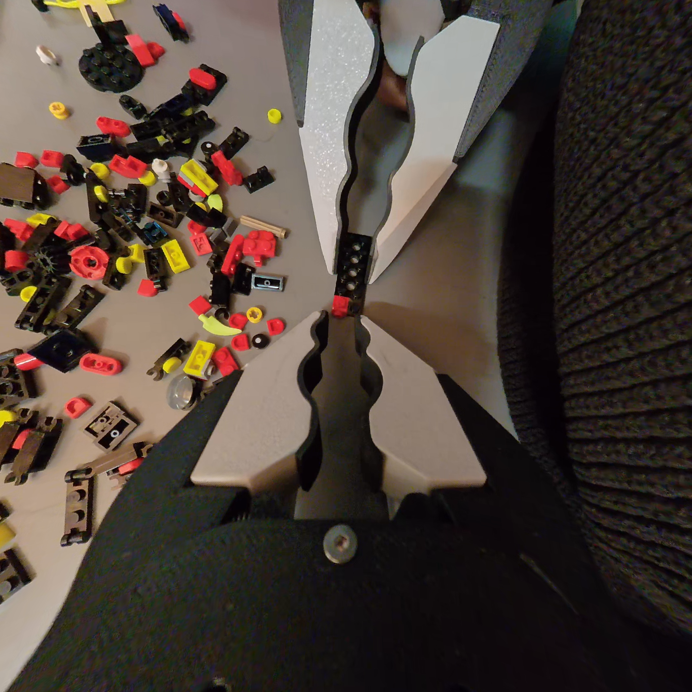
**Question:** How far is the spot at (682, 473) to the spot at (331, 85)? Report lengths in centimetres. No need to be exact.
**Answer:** 16

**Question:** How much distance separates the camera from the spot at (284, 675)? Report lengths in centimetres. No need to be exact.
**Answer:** 4

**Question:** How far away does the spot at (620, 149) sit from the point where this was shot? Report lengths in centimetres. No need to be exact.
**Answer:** 8

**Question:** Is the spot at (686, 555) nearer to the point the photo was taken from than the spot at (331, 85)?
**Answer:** Yes

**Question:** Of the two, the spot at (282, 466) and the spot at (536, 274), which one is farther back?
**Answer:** spot at (536, 274)

